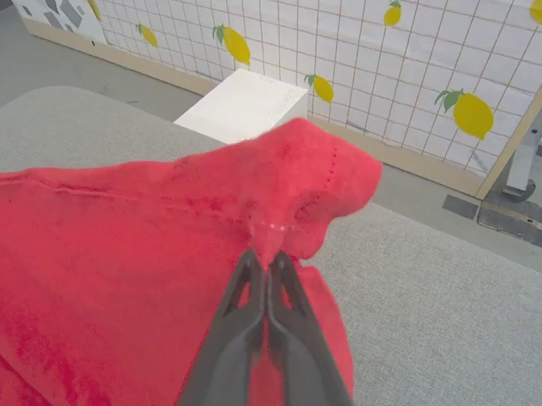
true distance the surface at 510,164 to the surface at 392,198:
10 inches.
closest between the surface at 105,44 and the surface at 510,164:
The surface at 510,164.
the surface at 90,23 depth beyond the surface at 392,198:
14 inches.
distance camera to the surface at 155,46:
45 inches.
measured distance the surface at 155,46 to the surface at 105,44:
10 inches.
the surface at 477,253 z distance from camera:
16 inches.
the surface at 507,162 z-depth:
31 inches.
